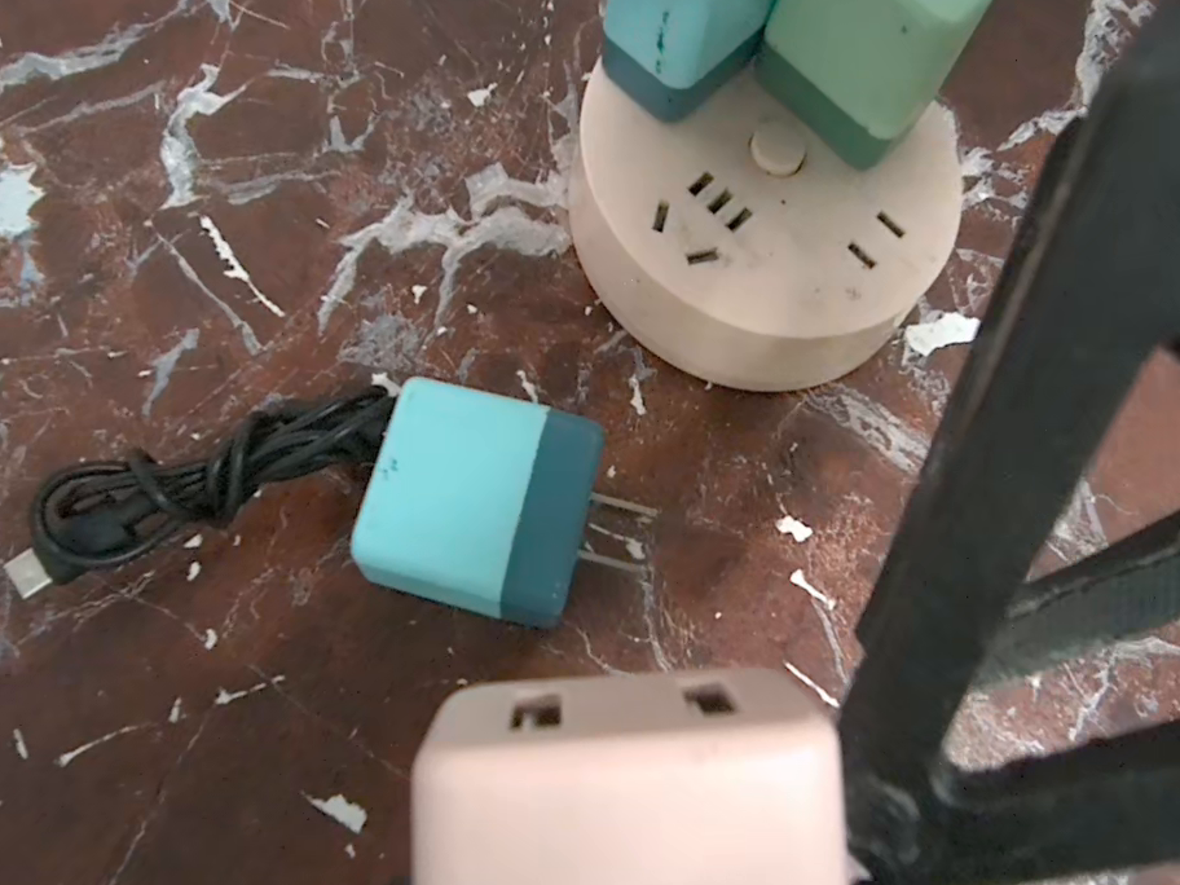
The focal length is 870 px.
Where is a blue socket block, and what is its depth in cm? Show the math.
Location: (476, 502)
Opposite edges: (374, 471), (583, 530)
Span in pixels = √((583 - 374)² + (530 - 471)²) = 217 px
Actual span ≈ 4.4 cm
Depth = focal length × actual span / span in pixels = 870 × 4.4 / 217 = 17.6 cm
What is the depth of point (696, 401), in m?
0.226
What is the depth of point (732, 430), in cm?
22.5
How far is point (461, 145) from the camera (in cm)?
23.9
